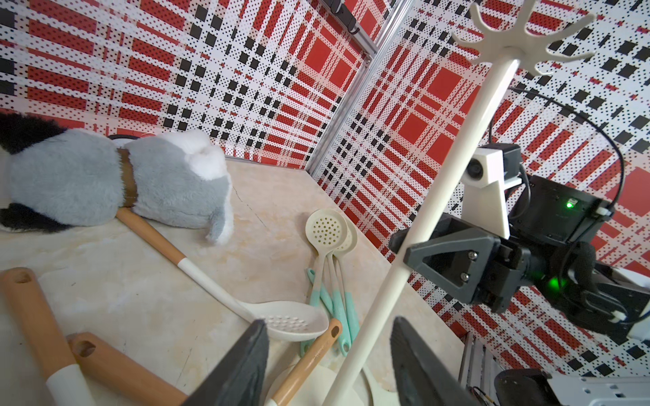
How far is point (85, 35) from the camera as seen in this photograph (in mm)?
375

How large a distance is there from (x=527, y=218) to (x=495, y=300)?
10.5 centimetres

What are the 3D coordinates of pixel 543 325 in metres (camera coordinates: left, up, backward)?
(-0.526, -0.286, -0.557)

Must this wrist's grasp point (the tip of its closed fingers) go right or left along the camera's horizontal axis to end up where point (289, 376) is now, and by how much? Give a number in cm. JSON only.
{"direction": "left", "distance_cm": 4.6}

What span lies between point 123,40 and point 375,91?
667 millimetres

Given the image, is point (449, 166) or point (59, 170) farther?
point (59, 170)

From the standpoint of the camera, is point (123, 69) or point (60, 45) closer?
point (60, 45)

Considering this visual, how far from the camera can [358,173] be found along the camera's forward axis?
84.4 cm

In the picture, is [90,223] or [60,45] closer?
[90,223]

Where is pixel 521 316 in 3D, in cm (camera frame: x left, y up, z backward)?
(-49.2, -27.7, -58.1)

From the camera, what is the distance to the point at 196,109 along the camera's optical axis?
562 millimetres

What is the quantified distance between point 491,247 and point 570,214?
0.103m

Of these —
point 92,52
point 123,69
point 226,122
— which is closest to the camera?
point 92,52

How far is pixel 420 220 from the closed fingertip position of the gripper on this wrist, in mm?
147

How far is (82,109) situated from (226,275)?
1.366 ft

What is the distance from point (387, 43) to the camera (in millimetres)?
756

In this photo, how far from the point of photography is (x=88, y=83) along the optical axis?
1.362ft

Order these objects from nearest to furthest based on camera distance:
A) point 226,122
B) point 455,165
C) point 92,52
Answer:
1. point 455,165
2. point 92,52
3. point 226,122

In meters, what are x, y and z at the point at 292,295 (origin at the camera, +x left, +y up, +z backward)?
(0.063, -0.157, -0.402)

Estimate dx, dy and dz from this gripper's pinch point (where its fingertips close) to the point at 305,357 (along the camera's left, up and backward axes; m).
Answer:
(0.030, -0.140, -0.201)

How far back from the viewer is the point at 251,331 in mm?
85

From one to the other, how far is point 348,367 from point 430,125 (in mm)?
667

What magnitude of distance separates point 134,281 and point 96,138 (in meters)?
0.177

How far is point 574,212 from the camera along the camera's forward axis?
22.9cm

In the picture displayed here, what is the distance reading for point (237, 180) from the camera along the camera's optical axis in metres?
0.578

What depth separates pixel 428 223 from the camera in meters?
0.207

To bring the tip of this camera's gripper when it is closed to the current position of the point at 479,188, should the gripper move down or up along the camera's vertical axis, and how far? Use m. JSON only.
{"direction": "up", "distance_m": 0.062}
